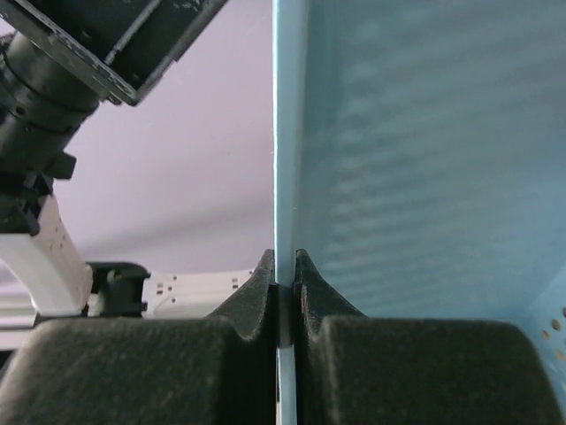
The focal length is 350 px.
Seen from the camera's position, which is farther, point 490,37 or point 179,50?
point 179,50

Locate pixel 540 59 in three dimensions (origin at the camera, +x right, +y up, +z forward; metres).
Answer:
(0.105, 0.065, 0.142)

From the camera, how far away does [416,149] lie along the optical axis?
0.551 ft

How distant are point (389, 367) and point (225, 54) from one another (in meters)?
0.690

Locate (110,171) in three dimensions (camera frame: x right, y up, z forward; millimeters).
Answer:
(-369, 95, 715)

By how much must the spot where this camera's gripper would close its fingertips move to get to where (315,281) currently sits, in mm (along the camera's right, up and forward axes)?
(9, -3, -47)

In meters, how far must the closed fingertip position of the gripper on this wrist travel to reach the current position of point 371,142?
0.067

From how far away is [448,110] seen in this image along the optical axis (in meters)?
0.155

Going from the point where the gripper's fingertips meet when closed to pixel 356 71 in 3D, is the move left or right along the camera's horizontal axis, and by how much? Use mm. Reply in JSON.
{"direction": "right", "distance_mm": 29}

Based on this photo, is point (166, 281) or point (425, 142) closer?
point (425, 142)

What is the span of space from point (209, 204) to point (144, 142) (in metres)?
0.186

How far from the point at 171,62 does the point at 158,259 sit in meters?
0.714

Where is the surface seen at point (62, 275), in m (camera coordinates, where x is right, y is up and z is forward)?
(-0.254, -0.066, 0.385)

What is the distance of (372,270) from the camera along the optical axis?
0.730 ft

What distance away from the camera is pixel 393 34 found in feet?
0.438

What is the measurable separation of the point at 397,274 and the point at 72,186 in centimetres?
73.0

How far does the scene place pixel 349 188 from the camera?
0.599ft

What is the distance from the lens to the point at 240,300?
0.292 ft

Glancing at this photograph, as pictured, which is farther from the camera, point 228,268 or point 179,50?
point 228,268

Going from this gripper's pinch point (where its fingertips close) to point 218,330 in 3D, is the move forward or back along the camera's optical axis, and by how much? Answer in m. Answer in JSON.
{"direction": "back", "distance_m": 0.114}

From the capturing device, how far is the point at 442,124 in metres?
0.160

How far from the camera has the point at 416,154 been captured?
0.170m

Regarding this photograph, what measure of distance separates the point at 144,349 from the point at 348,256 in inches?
7.41

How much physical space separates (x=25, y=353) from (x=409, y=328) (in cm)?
3.7

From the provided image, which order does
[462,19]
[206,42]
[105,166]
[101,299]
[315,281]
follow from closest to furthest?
[315,281], [462,19], [101,299], [206,42], [105,166]

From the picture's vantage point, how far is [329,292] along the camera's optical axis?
0.094 metres

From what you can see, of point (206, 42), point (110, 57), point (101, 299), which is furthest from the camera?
point (206, 42)
